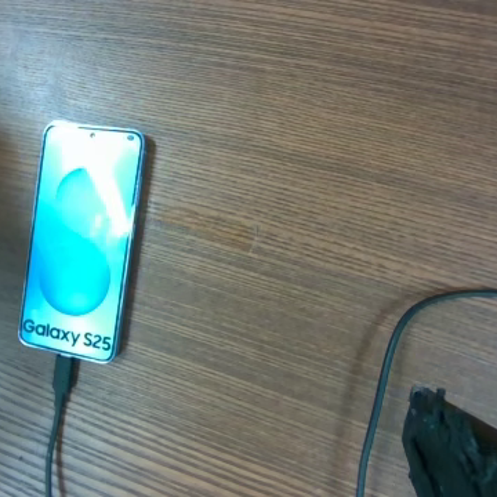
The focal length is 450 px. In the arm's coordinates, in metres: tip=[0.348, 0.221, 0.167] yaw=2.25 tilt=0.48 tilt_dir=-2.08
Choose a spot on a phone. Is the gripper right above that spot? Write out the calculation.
Phone: pixel (89, 181)
Spot straight below the gripper: (248, 309)
Offset right in the image ≈ -0.099 m
Offset up in the image ≈ 0.078 m
Image right, in the arm's axes = (cos(yaw), sin(yaw)) = (cos(2.25), sin(2.25)) = (-0.628, 0.778)
Image up, in the arm's axes = (-sin(yaw), cos(yaw)) = (-0.778, -0.628)
Move = offset right × image right + offset up × image up = -0.099 × (-0.628, 0.778) + 0.078 × (-0.778, -0.628) = (0.001, -0.126) m
Goal = tip + move = (0.348, 0.221) + (0.001, -0.126) = (0.349, 0.095) m
Length of the move = √(0.001² + (-0.126)²) = 0.126 m
Lined up (within 0.02 m)? 0.126 ≥ 0.02, so no
